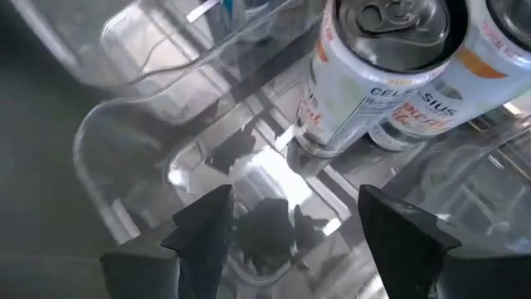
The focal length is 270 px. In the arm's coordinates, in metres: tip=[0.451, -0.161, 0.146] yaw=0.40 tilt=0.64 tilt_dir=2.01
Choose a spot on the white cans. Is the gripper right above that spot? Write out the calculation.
White cans: at (365, 75)
Where the gripper would land: (285, 215)
Error right in the image ≈ 0.028 m
Error up in the image ≈ 0.047 m
Image right, in the arm's axes = (cos(yaw), sin(yaw)) = (cos(0.40), sin(0.40)) = (0.921, 0.389)
Image up, in the arm's axes = (-sin(yaw), cos(yaw)) = (-0.389, 0.921)
Move = error right * image right + error up * image up = 0.028 * (0.921, 0.389) + 0.047 * (-0.389, 0.921) = (0.008, 0.054) m
Goal = tip + move = (0.451, -0.161) + (0.008, 0.054) = (0.459, -0.107) m
Distance to move = sqrt(0.008^2 + 0.054^2) = 0.055 m
Lined up (within 0.02 m)? 0.055 >= 0.02, so no
